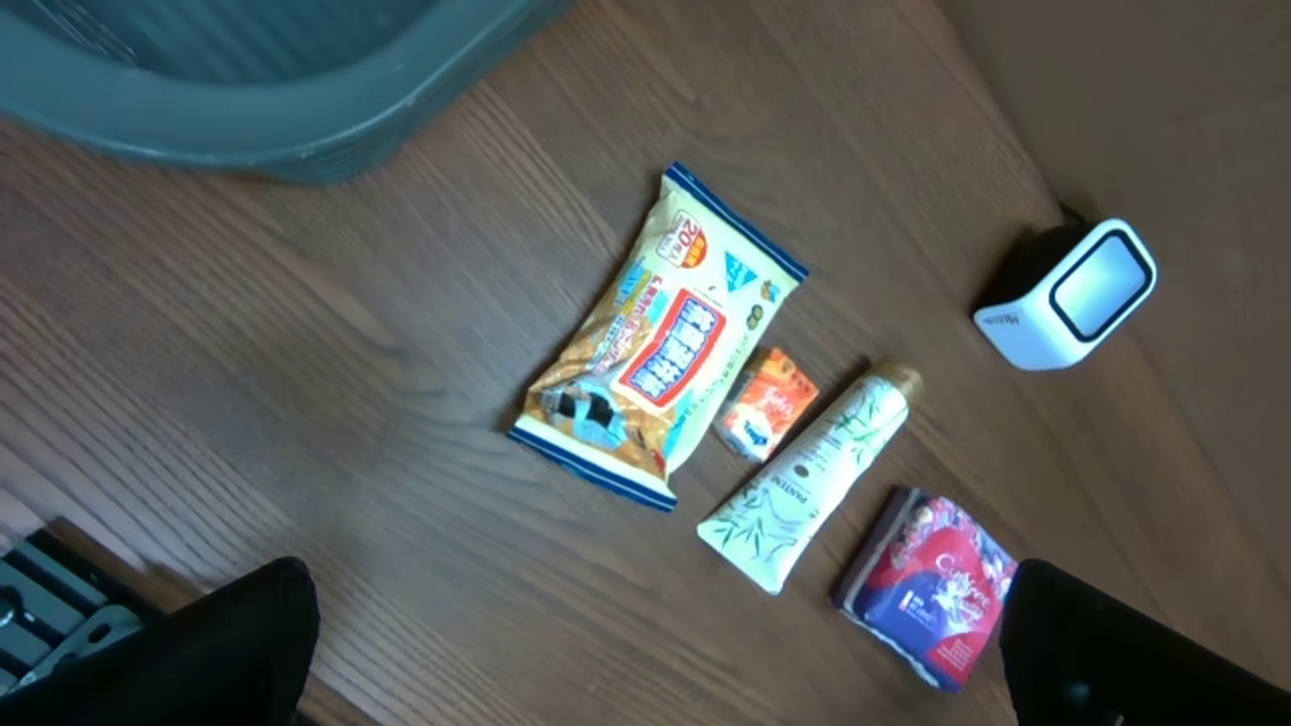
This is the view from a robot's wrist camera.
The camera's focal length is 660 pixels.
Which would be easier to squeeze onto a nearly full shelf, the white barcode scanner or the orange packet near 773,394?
the orange packet
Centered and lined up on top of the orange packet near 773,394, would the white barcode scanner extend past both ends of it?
yes
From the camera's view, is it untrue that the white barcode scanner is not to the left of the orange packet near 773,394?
no
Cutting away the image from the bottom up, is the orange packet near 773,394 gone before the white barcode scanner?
yes
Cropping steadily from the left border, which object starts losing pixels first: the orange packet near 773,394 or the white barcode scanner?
the orange packet
